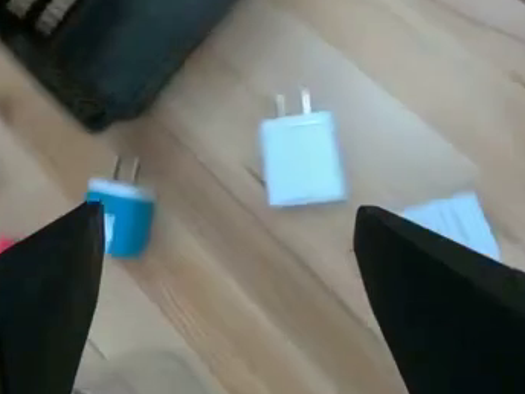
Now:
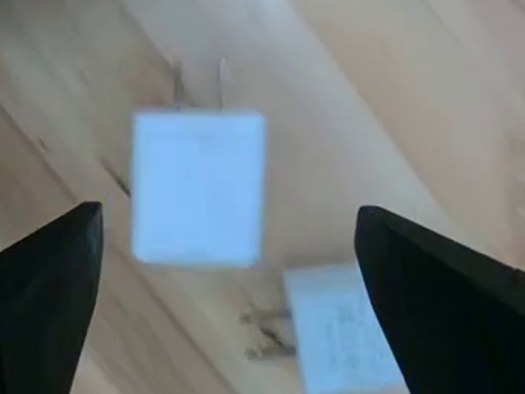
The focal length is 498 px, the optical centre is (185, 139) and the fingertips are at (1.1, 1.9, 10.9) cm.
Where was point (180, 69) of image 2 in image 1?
[279, 99]
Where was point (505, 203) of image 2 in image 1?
[521, 150]
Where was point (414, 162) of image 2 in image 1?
[443, 132]
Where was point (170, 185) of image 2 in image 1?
[283, 155]
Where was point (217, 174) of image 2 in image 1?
[308, 144]
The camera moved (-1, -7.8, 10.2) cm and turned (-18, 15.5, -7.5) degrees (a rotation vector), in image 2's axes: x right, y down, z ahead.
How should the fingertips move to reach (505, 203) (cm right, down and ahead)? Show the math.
Same point in image 1: (521, 150)
Lens distortion: small
Corrected for the turn = (521, 150) rotated by (18, -15.5, 7.5) degrees = (364, 30)
Disparity in y = 30 - 203 = -173 px
Pixels from centre = 30 - 139 = -109 px
Depth = (focal length * move down - pixels from centre * move ahead) / disparity = (498 * (-7.8) - (-109) * 10.2) / (-173) = (-3884.4 - (-1111.8)) / (-173) = -2772.6 / (-173) = 16.0 cm
Right of the camera = (x - centre x) * depth / focal length = (505 - 185) * 16.0 / 498 = 10.3 cm
Down from the camera = (y - centre y) * depth / focal length = (203 - 139) * 16.0 / 498 = 2.1 cm
From the fingertips = (right, down, depth) - fingertips = (10.3, 2.1, 16.0) - (1.1, 1.9, 10.9) = (9.2, 0.2, 5.1) cm
Would the fingertips close on that exact spot? no
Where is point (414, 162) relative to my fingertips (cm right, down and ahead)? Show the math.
Same point in image 1: (443, 132)
Lens distortion: small
Corrected for the turn = (443, 132) rotated by (18, -15.5, 7.5) degrees = (305, 2)
Disparity in y = 2 - 162 = -160 px
Pixels from centre = 2 - 139 = -137 px
Depth = (focal length * move down - pixels from centre * move ahead) / disparity = (498 * (-7.8) - (-137) * 10.2) / (-160) = (-3884.4 - (-1397.4)) / (-160) = -2487 / (-160) = 15.5 cm
Right of the camera = (x - centre x) * depth / focal length = (414 - 185) * 15.5 / 498 = 7.1 cm
Down from the camera = (y - centre y) * depth / focal length = (162 - 139) * 15.5 / 498 = 0.7 cm
From the fingertips = (right, down, depth) - fingertips = (7.1, 0.7, 15.5) - (1.1, 1.9, 10.9) = (6.0, -1.2, 4.6) cm
Would the fingertips close on that exact spot? no
